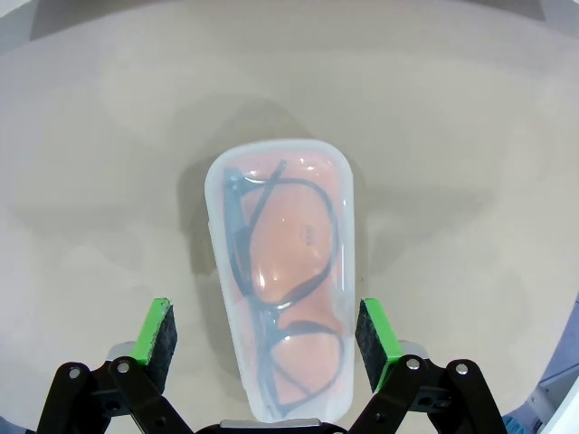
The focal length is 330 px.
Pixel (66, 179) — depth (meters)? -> About 0.146 m from the camera.
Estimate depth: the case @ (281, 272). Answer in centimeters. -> The camera is 15.9 cm from the case @ (281, 272).
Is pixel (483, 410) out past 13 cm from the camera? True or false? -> false
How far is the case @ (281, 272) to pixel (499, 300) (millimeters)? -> Straight line: 155 mm.
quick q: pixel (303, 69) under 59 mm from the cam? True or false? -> false
